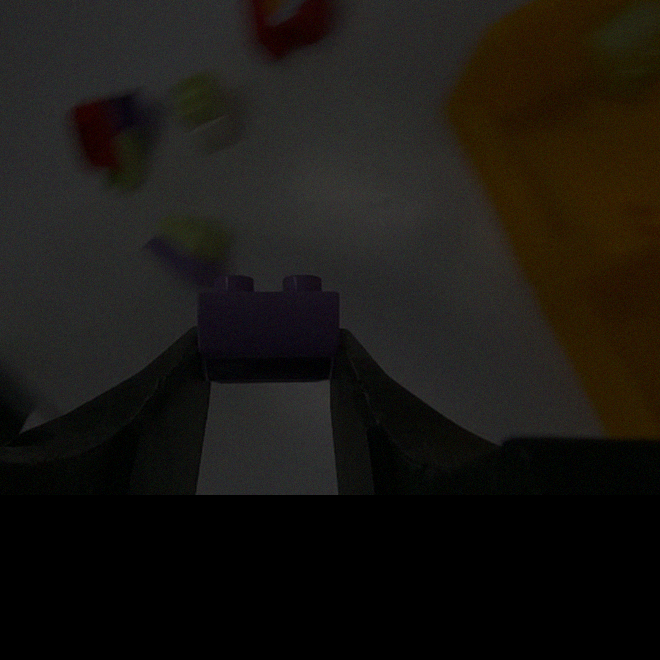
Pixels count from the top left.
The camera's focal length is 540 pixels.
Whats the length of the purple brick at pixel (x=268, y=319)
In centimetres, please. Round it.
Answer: 3 cm.
